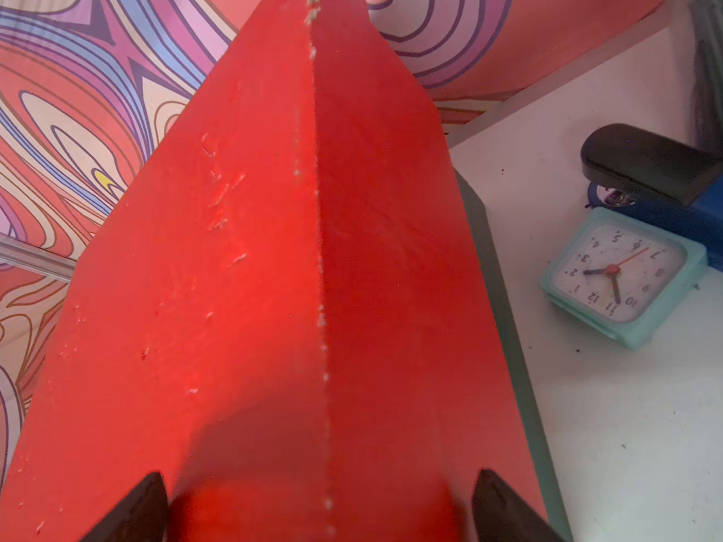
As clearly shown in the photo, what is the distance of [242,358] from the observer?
0.089 m

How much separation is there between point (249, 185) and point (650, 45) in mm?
339

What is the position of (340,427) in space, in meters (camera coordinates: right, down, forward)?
(-0.004, 0.028, 0.069)

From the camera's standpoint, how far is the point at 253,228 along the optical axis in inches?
4.26

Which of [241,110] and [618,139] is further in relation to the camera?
[618,139]

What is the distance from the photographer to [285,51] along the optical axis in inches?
5.12

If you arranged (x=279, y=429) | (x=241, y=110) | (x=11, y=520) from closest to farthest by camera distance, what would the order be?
(x=279, y=429) < (x=241, y=110) < (x=11, y=520)

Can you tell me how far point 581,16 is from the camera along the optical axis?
12.88 inches

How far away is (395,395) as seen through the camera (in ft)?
0.280

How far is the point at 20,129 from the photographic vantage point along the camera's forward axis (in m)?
0.423

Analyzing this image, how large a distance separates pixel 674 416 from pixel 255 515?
0.803ft

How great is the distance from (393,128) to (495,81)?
0.939ft

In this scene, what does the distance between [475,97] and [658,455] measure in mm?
314

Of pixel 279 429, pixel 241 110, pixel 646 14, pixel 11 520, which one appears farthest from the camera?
pixel 646 14

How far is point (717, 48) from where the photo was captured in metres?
0.166

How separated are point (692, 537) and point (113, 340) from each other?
0.301m

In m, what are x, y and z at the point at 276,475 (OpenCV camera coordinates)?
(-0.017, 0.038, 0.070)

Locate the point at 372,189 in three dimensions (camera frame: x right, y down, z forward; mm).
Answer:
(2, -23, 113)

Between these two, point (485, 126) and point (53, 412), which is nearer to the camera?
point (53, 412)

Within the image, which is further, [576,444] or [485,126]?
[485,126]

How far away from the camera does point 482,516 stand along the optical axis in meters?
0.092

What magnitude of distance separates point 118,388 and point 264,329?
0.099 meters

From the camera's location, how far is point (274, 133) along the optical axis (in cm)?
11.9
